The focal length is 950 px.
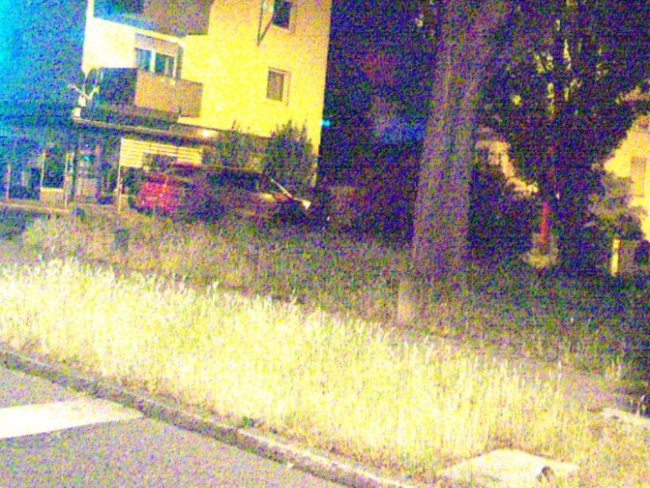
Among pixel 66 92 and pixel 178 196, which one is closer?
pixel 178 196

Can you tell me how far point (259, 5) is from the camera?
35919 millimetres

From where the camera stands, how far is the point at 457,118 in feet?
39.1

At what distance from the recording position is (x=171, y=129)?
3383cm

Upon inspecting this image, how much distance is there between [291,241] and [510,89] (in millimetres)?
9894

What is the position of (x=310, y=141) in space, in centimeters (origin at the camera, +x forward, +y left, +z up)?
(3360, 39, 341)

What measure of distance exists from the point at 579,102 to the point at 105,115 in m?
18.3

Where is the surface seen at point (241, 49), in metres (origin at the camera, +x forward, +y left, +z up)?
(35.45, 2.90, 6.77)

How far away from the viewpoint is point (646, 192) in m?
39.8

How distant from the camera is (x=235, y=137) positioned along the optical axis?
3199 centimetres

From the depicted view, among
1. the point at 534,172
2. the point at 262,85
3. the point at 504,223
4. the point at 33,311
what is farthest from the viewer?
the point at 262,85

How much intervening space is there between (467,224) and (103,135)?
2295cm

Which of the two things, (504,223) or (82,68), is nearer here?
(504,223)

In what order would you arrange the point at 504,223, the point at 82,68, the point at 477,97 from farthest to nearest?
the point at 82,68, the point at 504,223, the point at 477,97

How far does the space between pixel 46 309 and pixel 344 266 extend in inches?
213

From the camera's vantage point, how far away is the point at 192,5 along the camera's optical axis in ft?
106

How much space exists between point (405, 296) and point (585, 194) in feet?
41.6

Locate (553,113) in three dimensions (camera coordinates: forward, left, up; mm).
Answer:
(21601, -5300, 2921)

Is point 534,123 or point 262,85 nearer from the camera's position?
point 534,123

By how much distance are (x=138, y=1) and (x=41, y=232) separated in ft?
59.6

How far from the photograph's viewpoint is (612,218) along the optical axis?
36.2 metres

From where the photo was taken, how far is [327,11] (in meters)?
38.6

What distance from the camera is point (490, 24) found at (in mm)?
11400
